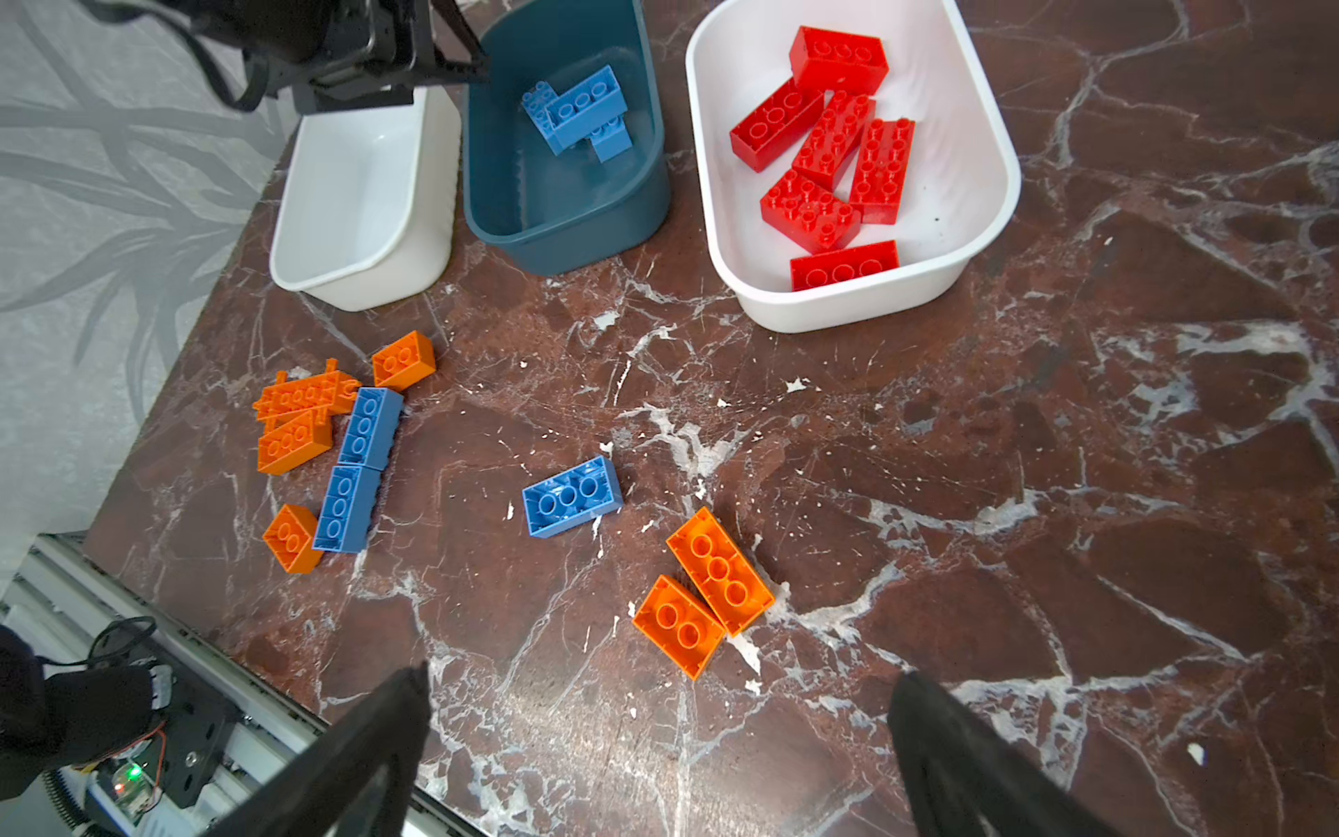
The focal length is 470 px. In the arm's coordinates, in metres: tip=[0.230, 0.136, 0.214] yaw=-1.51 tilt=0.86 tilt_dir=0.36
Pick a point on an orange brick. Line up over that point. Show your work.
Orange brick: pixel (736, 594)
Spot straight below the gripper: (762, 632)
Offset right in the image ≈ -0.012 m
Offset up in the image ≈ 0.020 m
Image right, in the arm's axes = (cos(yaw), sin(yaw)) = (cos(-1.51), sin(-1.51)) = (0.061, -0.998)
Image up, in the arm's axes = (-sin(yaw), cos(yaw)) = (0.998, 0.061)
Move = offset right × image right + offset up × image up = -0.012 × (0.061, -0.998) + 0.020 × (0.998, 0.061) = (0.019, 0.013) m
Goal = tip + move = (0.230, 0.136) + (0.019, 0.013) = (0.249, 0.149) m
Length of the move = √(0.019² + 0.013²) = 0.023 m
Already lined up (within 0.02 m)? 0.023 ≥ 0.02, so no
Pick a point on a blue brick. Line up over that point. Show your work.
Blue brick: pixel (579, 495)
Spot straight below the gripper: (762, 632)
Offset right in the image ≈ -0.114 m
Offset up in the image ≈ 0.081 m
Image right, in the arm's axes = (cos(yaw), sin(yaw)) = (cos(-1.51), sin(-1.51)) = (0.061, -0.998)
Image up, in the arm's axes = (-sin(yaw), cos(yaw)) = (0.998, 0.061)
Move = offset right × image right + offset up × image up = -0.114 × (0.061, -0.998) + 0.081 × (0.998, 0.061) = (0.074, 0.119) m
Goal = tip + move = (0.230, 0.136) + (0.074, 0.119) = (0.304, 0.255) m
Length of the move = √(0.074² + 0.119²) = 0.140 m
Already lined up (within 0.02 m)? 0.140 ≥ 0.02, so no
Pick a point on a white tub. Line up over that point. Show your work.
White tub: pixel (959, 196)
Spot straight below the gripper: (762, 632)
Offset right in the image ≈ 0.147 m
Offset up in the image ≈ 0.240 m
Image right, in the arm's axes = (cos(yaw), sin(yaw)) = (cos(-1.51), sin(-1.51)) = (0.061, -0.998)
Image up, in the arm's axes = (-sin(yaw), cos(yaw)) = (0.998, 0.061)
Move = offset right × image right + offset up × image up = 0.147 × (0.061, -0.998) + 0.240 × (0.998, 0.061) = (0.248, -0.132) m
Goal = tip + move = (0.230, 0.136) + (0.248, -0.132) = (0.478, 0.004) m
Length of the move = √(0.248² + (-0.132)²) = 0.281 m
Already lined up (within 0.02 m)? 0.281 ≥ 0.02, so no
